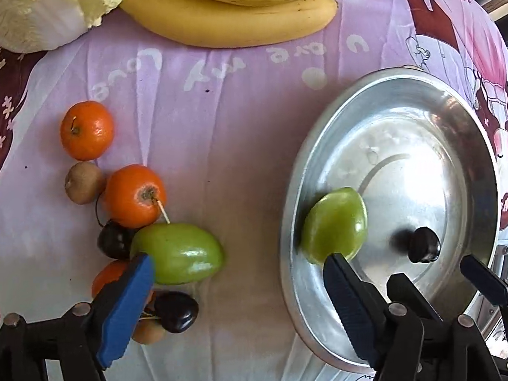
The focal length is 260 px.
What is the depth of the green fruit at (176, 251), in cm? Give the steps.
Physical size ≈ 3.5 cm
Opposite edges: (176, 223), (176, 284)
Size in pixels = 284 - 223 = 61 px
Depth = focal length · physical size / size in pixels = 260 · 3.5 / 61 = 14.9 cm
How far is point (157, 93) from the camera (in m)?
0.16
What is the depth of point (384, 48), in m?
0.18
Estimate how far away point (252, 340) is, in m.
0.17
